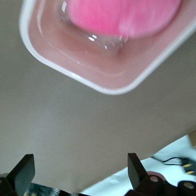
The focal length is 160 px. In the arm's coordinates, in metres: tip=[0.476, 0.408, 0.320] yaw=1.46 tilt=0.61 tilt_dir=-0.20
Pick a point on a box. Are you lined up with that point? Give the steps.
Box: pixel (83, 77)
Where the gripper would land if lowered vertically: (93, 39)
Offset right in the picture ~ -0.014 m
Offset up in the picture ~ -0.026 m
Picture right, in the arm's axes = (cos(yaw), sin(yaw)) = (cos(1.46), sin(1.46)) = (0.111, 0.994)
Picture up, in the arm's axes = (-sin(yaw), cos(yaw)) = (-0.994, 0.111)
Move = offset right * picture right + offset up * picture up = -0.014 * (0.111, 0.994) + (-0.026) * (-0.994, 0.111) = (0.024, -0.017) m
New position = tip + move = (0.476, 0.408) + (0.024, -0.017) = (0.500, 0.391) m
Distance to move = sqrt(0.024**2 + (-0.017)**2) = 0.029 m
Lined up (within 0.02 m)? 0.029 >= 0.02, so no
